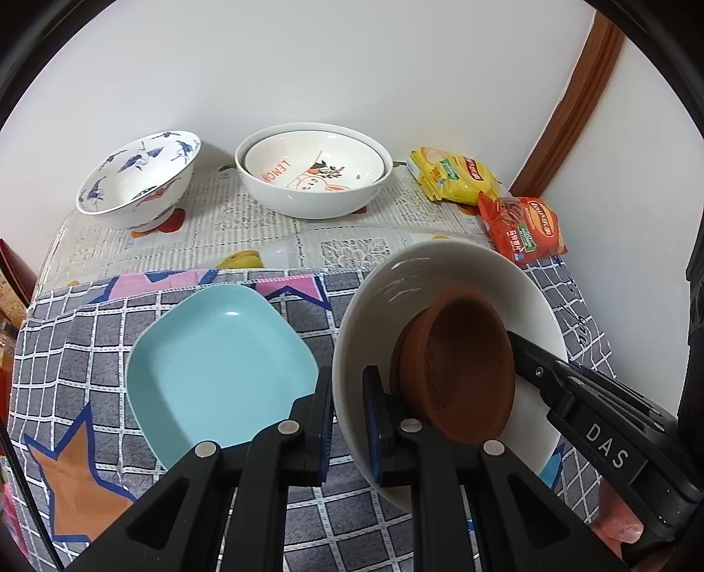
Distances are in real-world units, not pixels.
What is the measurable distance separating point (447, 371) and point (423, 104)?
370mm

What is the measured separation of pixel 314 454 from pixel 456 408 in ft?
0.242

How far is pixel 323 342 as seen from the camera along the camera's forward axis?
0.208 meters

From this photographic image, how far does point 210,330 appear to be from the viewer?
0.600 ft

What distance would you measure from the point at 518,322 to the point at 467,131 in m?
0.386

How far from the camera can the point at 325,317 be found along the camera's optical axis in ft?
0.721

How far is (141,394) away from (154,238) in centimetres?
17.7

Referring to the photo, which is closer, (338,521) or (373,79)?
(338,521)

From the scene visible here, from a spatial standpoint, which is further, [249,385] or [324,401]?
[249,385]

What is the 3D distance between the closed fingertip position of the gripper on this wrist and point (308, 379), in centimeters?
4.4

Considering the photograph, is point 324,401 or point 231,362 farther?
point 231,362

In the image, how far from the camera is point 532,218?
288 millimetres

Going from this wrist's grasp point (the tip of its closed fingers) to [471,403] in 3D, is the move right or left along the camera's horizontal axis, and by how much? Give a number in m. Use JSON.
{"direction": "right", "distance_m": 0.058}

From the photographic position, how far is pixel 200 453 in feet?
0.200

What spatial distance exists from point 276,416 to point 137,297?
0.520 ft

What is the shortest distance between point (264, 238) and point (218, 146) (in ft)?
0.585

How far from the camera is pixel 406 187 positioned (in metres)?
0.347

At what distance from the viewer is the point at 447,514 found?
0.043 meters

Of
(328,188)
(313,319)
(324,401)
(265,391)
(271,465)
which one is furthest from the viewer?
(328,188)

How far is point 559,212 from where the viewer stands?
415 millimetres

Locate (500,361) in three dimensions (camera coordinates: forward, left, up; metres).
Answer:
(0.111, -0.073, -0.027)

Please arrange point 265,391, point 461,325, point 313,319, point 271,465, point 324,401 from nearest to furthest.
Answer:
point 271,465 → point 324,401 → point 461,325 → point 265,391 → point 313,319

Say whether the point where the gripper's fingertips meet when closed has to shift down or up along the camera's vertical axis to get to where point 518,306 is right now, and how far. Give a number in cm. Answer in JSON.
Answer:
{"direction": "up", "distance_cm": 3.4}

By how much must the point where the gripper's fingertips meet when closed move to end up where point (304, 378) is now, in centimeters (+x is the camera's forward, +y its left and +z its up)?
(3.8, 2.7, -1.3)

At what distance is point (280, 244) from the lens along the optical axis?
244mm

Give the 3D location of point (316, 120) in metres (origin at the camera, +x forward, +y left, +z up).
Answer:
(0.301, 0.041, 0.247)

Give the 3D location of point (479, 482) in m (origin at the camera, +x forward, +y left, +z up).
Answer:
(0.057, -0.037, -0.050)
